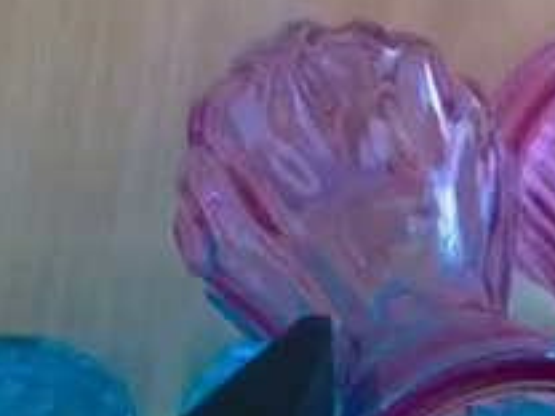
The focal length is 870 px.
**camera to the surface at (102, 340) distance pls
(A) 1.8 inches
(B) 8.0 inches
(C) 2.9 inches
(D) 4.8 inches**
B

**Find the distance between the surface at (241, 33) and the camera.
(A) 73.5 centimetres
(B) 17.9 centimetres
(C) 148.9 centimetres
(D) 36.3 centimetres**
B

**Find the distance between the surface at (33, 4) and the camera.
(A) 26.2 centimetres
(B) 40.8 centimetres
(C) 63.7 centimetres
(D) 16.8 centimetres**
D

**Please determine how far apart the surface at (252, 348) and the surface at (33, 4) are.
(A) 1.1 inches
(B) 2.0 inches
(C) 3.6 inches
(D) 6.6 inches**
C

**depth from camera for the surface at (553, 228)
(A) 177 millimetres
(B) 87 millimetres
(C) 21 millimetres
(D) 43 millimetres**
A

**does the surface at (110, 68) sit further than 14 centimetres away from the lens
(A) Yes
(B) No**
A

